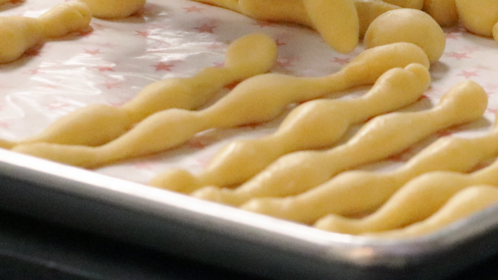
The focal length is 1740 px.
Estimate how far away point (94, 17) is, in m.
0.706
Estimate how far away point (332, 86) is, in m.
0.648
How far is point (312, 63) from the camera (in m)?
0.678
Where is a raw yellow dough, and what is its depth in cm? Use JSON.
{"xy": [232, 110], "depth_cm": 62.3}
